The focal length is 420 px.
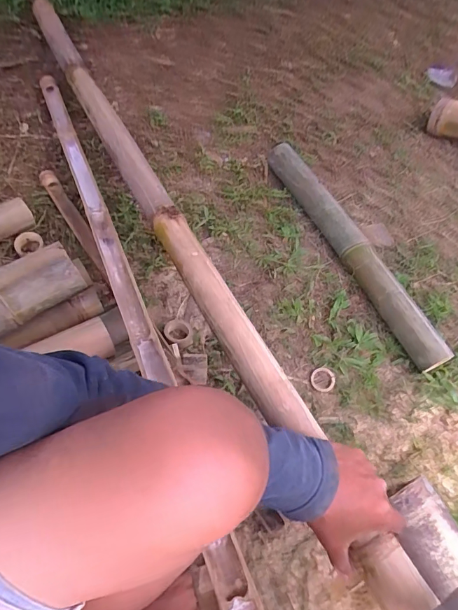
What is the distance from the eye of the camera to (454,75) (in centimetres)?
135.5

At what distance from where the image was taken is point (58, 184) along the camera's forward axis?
0.889 meters

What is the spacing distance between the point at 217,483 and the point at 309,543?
1.450 feet

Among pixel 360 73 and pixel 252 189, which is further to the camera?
pixel 360 73

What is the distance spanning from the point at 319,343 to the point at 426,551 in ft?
1.193

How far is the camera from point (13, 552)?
0.266 metres

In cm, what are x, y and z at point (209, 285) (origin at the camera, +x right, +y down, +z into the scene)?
(-3.1, -3.1, 64.7)

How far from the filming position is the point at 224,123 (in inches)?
42.00

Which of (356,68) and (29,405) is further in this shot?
(356,68)

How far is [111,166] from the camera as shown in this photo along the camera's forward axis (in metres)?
0.952

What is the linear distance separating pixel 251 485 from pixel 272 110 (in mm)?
1105

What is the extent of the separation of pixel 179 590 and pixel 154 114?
1.003 m

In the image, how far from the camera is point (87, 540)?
25.4 centimetres

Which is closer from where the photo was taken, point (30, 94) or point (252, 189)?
point (252, 189)

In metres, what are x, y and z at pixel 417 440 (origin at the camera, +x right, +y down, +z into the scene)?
(0.314, 0.226, 0.694)

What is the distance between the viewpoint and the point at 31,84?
1070 millimetres

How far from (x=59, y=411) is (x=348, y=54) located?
1.480 metres

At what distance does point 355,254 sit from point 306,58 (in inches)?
31.11

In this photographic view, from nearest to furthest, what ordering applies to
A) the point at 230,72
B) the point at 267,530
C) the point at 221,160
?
the point at 267,530, the point at 221,160, the point at 230,72

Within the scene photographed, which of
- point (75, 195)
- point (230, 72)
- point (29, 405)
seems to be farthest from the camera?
point (230, 72)

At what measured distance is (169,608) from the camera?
53.1 centimetres

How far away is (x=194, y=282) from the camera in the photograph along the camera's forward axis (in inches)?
25.81

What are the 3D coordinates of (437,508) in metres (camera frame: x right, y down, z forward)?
(0.278, 0.272, 0.556)
